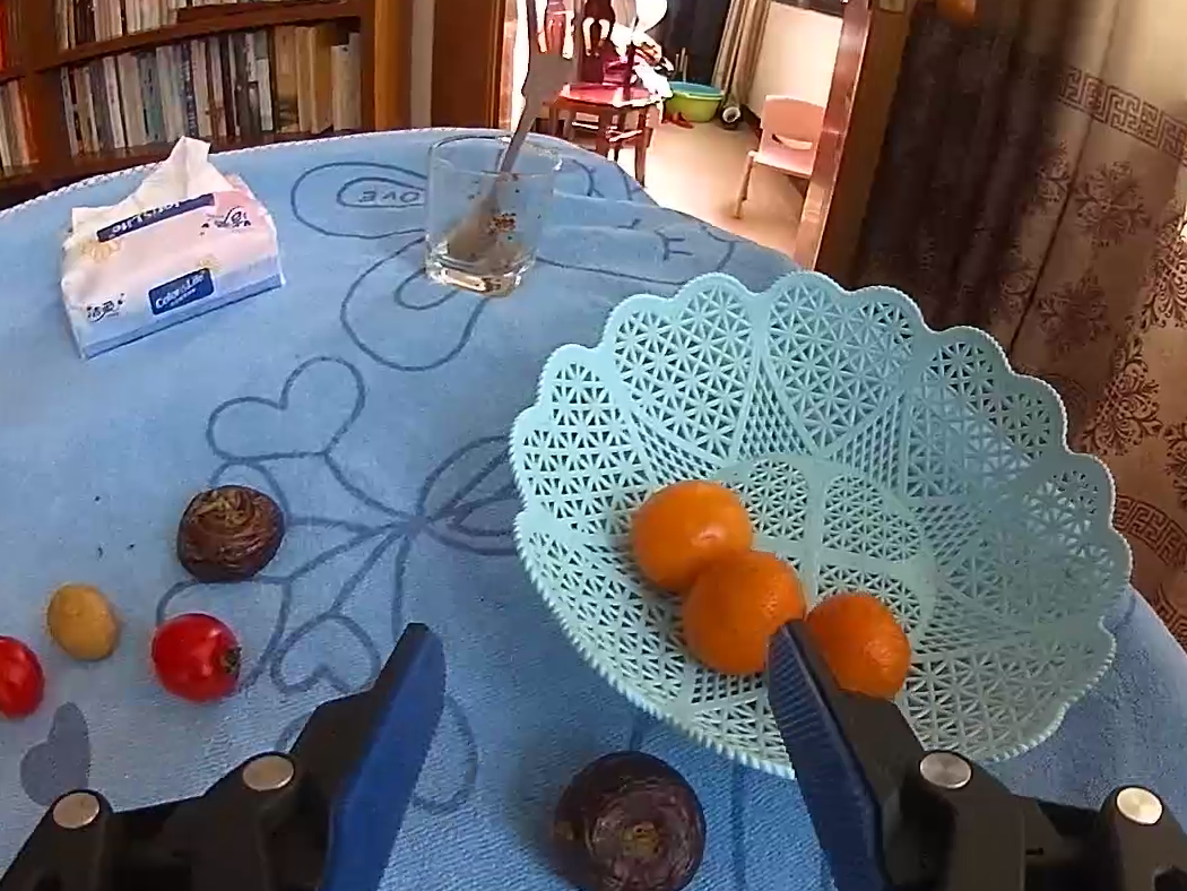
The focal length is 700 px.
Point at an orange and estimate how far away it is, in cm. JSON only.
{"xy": [741, 596], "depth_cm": 20.1}
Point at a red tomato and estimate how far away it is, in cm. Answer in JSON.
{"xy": [195, 651], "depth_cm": 17.4}
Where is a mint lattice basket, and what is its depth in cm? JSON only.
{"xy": [892, 458], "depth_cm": 27.9}
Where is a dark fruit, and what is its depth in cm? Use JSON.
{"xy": [627, 830], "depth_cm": 15.1}
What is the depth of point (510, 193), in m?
0.336
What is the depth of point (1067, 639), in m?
0.183
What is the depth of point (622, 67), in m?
2.810
